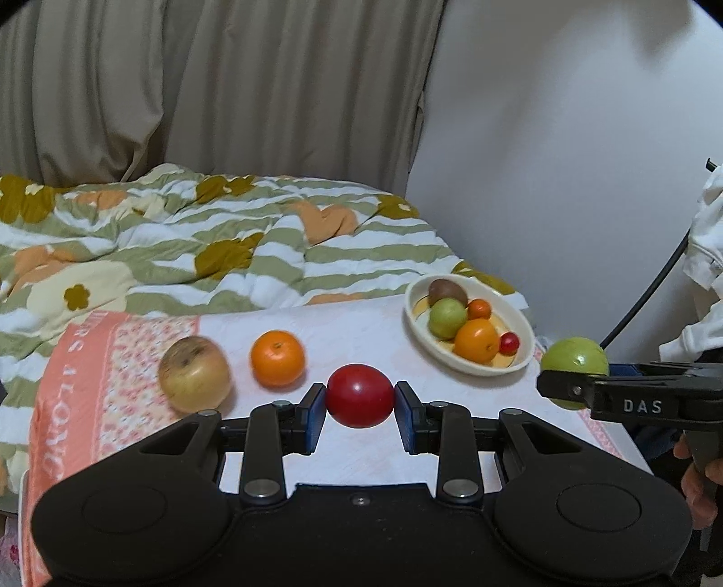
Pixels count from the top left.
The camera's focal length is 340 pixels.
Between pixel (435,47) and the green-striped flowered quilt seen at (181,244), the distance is 1302 mm.
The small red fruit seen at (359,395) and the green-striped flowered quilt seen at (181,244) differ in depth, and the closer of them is the small red fruit.
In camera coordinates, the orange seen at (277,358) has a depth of 317 mm.
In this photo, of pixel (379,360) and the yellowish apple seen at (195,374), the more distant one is pixel (379,360).
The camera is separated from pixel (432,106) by 1217 mm.
